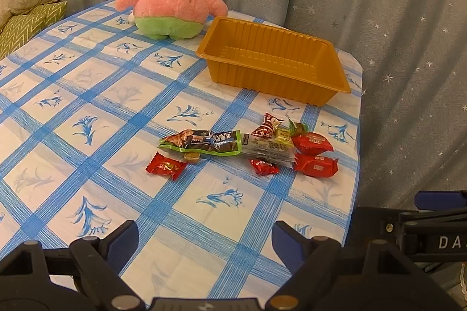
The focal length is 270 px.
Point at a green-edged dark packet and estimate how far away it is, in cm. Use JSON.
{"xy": [201, 141], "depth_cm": 36.0}
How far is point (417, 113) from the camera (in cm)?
70.4
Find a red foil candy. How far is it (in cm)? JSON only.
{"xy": [161, 166], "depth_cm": 34.5}
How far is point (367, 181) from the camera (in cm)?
100.3
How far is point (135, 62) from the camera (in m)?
0.515
